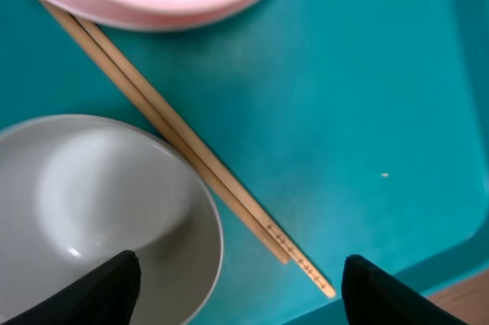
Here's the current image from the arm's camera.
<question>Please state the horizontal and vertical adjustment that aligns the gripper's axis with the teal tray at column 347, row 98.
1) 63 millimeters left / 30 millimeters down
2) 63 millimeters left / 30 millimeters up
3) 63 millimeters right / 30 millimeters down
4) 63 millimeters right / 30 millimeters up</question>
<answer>4</answer>
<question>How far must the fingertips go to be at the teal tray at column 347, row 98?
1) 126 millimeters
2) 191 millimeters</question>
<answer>1</answer>
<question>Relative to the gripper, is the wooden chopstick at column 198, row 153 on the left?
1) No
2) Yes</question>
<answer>2</answer>
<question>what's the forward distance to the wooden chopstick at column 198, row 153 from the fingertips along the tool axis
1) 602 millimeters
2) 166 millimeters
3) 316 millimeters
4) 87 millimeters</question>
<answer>4</answer>
